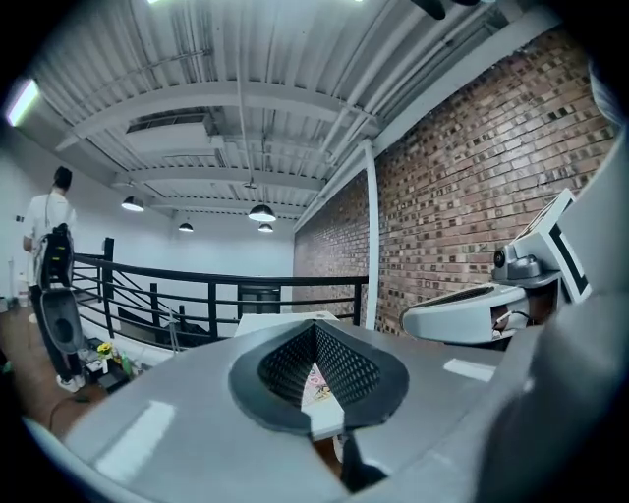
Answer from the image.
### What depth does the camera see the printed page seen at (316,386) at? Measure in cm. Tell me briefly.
The printed page seen at (316,386) has a depth from the camera of 35.6cm.

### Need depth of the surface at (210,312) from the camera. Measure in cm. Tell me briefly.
The surface at (210,312) has a depth from the camera of 109.7cm.

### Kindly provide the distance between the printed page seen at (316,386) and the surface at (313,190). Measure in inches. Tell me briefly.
The printed page seen at (316,386) and the surface at (313,190) are 132.5in apart.

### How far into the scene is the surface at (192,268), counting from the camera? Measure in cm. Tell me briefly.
In camera coordinates, the surface at (192,268) has a depth of 484.7cm.

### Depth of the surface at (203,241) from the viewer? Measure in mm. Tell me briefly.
The camera sees the surface at (203,241) at a depth of 5073mm.

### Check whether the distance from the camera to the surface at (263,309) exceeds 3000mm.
yes

